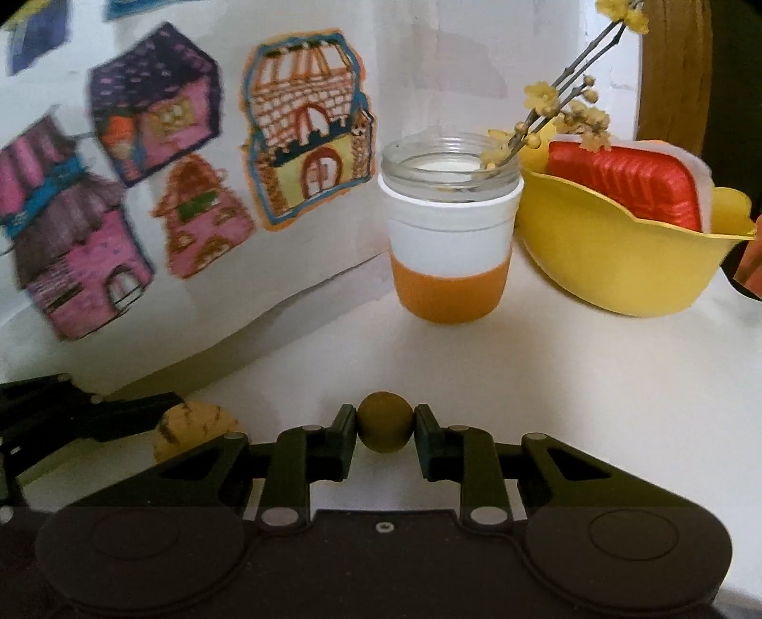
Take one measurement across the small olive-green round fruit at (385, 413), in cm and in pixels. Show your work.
Actual span ≈ 2.4 cm
Endpoints: (385, 392), (385, 453)
Apparent span = 453 - 392 = 61 px
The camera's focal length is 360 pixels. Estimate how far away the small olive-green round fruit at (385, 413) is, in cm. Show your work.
Distance = focal length * actual span / apparent span = 360 * 2.4 / 61 = 14.2 cm
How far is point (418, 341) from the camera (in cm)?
22.6
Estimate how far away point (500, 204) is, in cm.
16.9
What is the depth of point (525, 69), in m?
0.225
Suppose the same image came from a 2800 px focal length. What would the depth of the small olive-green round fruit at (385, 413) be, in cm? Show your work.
Distance = focal length * actual span / apparent span = 2800 * 2.4 / 61 = 110.2 cm
